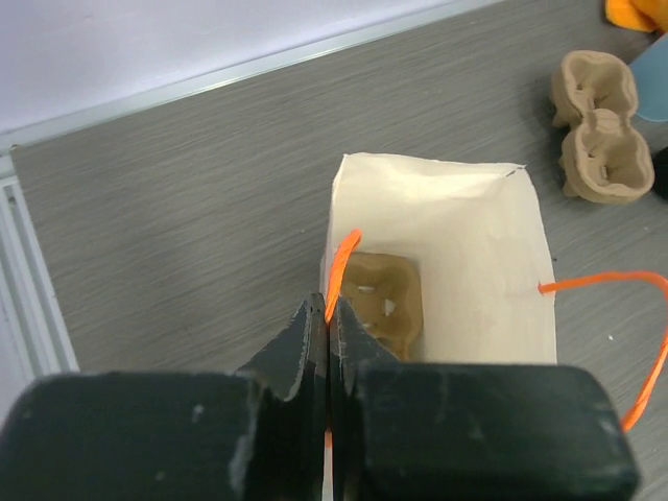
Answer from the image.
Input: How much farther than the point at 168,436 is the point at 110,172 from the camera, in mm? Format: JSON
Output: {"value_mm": 463}
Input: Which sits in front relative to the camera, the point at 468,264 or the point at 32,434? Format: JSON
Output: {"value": "point at 32,434"}
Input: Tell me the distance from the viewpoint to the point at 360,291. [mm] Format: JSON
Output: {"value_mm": 488}
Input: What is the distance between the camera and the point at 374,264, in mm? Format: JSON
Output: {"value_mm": 464}
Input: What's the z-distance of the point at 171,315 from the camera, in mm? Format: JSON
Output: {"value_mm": 457}
